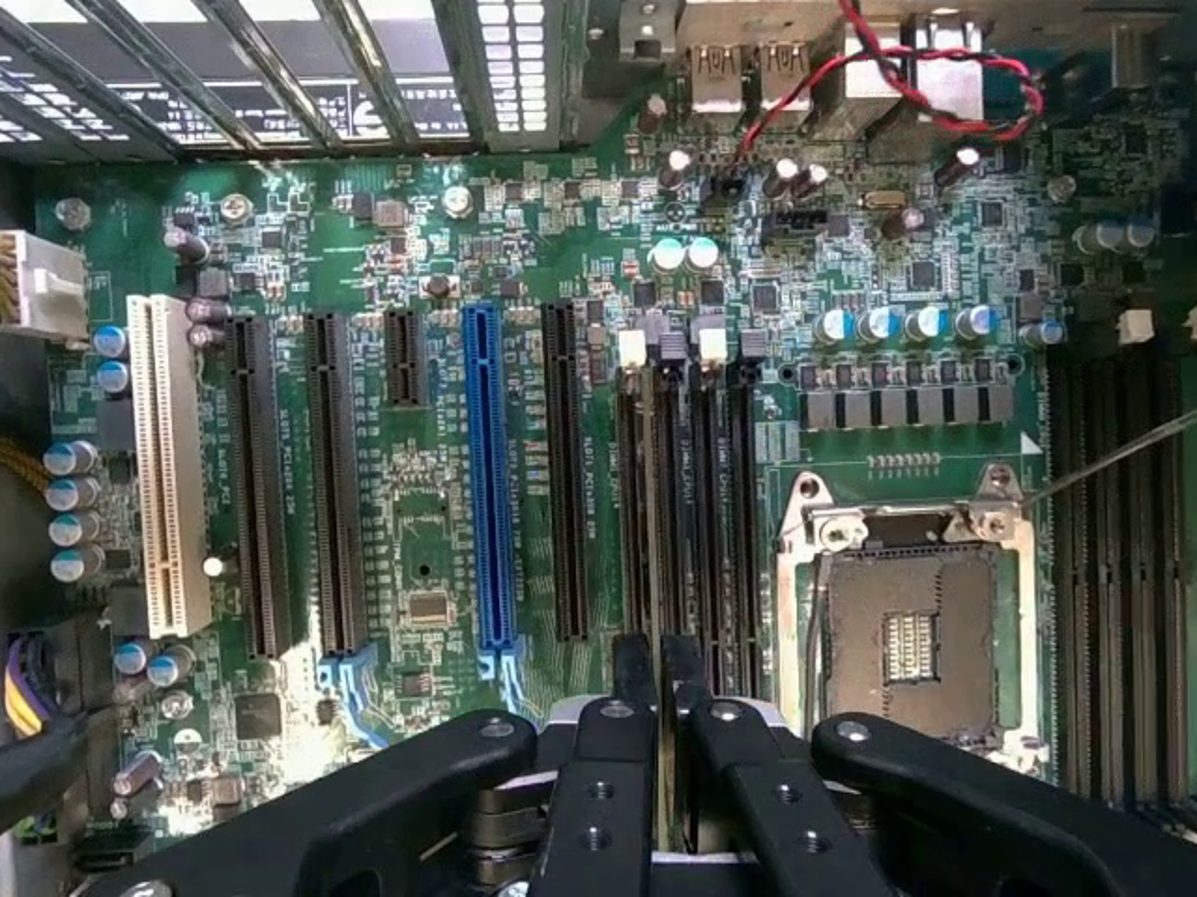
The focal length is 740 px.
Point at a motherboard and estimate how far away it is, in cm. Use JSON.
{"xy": [438, 425], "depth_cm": 20.1}
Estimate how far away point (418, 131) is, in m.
0.19
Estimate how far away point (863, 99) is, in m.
0.18
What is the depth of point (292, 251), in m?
0.20
